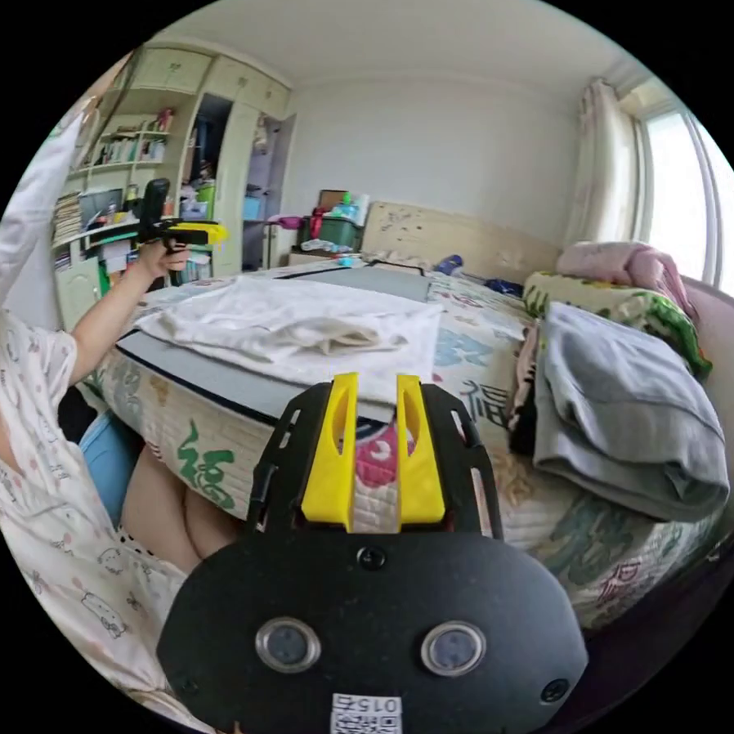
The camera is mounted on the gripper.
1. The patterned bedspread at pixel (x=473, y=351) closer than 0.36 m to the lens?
No.
